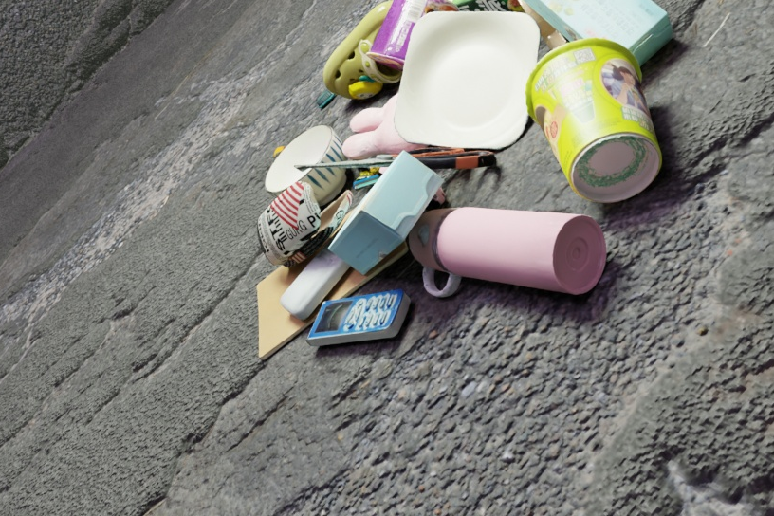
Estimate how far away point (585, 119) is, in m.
0.722
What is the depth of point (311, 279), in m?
0.961
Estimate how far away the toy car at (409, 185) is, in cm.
97.3
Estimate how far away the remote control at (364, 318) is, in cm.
87.6
